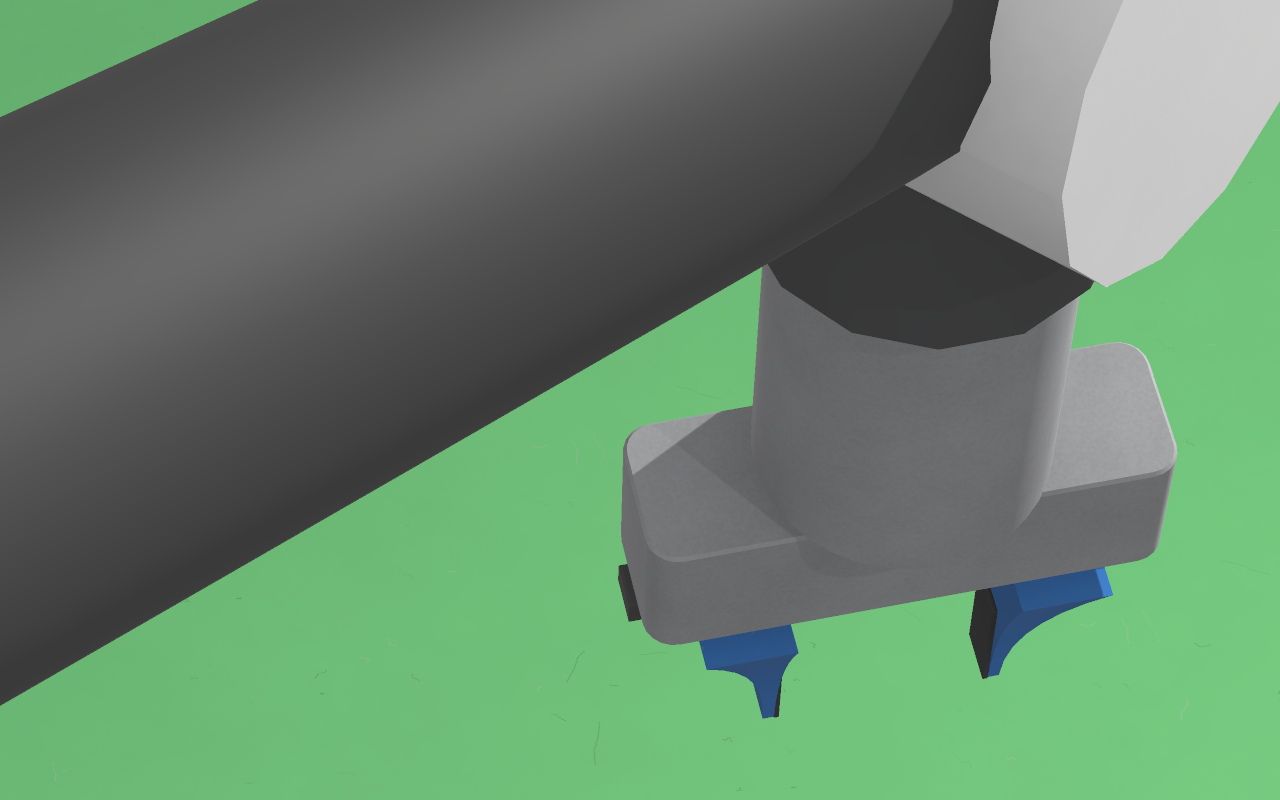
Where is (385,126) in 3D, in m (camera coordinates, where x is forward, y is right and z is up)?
(0.592, -0.031, 0.033)

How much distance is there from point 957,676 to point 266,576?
33.1cm

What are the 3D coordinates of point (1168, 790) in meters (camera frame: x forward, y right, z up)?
(2.229, 0.241, -0.178)

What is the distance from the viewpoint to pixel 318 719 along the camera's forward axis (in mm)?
2256

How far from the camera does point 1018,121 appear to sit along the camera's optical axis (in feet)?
2.237

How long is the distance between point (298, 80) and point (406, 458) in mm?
49

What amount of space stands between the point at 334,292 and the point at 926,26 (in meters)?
0.121

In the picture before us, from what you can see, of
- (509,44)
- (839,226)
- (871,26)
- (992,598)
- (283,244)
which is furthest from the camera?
(992,598)

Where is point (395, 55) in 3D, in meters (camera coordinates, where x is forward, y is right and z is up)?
(0.600, -0.030, 0.042)

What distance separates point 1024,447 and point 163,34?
1794 mm

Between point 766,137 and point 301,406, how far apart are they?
0.093 m

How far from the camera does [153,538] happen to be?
0.558m

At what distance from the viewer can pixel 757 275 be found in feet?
8.031

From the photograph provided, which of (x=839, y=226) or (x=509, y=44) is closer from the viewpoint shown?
(x=509, y=44)

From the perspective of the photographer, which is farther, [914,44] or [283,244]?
[914,44]

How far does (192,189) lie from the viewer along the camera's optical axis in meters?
0.570

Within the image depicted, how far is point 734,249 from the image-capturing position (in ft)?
2.114

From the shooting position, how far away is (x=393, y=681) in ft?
7.453

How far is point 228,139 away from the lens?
57.7 centimetres

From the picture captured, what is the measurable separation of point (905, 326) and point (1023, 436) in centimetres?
5.4

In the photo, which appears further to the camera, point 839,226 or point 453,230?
point 839,226

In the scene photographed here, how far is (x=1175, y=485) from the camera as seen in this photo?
2353mm

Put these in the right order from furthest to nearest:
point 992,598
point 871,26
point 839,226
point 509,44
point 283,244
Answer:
point 992,598, point 839,226, point 871,26, point 509,44, point 283,244
